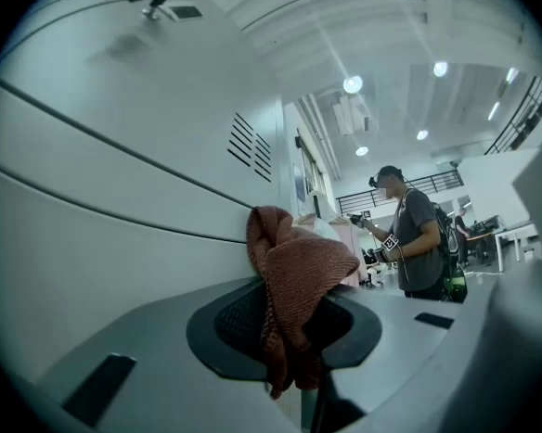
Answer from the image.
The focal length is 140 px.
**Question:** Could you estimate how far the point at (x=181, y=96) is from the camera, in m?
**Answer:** 0.07 m

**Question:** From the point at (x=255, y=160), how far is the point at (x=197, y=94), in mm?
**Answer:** 84 mm

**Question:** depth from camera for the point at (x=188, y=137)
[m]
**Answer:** 0.08 m

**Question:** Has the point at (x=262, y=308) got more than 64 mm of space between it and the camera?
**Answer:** yes

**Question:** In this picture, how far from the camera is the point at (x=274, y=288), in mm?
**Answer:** 79 mm

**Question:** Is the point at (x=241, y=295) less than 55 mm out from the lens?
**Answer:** no

